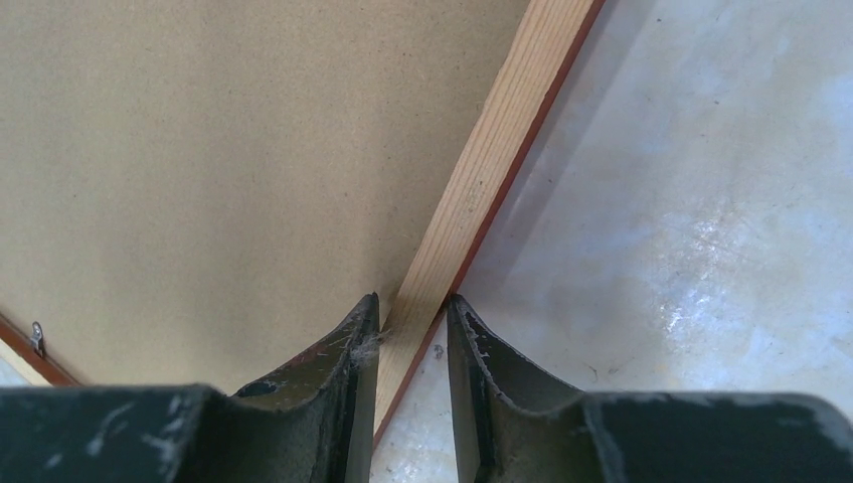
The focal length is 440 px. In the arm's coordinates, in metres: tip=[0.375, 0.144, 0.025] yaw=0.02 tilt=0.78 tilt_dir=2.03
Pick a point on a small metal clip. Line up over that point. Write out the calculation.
Small metal clip: at (36, 339)
Going straight down, the gripper lands at: (415, 304)
Gap right in the image ≈ -0.251 m
Gap up in the image ≈ -0.056 m
Image right, in the arm's axes = (cos(yaw), sin(yaw)) = (cos(0.02), sin(0.02)) = (1.000, 0.020)
Image up, in the arm's axes = (-sin(yaw), cos(yaw)) = (-0.020, 1.000)
Move = gap right × image right + gap up × image up = -0.251 × (1.000, 0.020) + (-0.056) × (-0.020, 1.000) = (-0.250, -0.061) m
Goal = tip + move = (0.375, 0.144) + (-0.250, -0.061) = (0.125, 0.083) m
Length of the move = √((-0.250)² + (-0.061)²) = 0.257 m
Lined up before moving (within 0.02 m)? 0.257 ≥ 0.02, so no
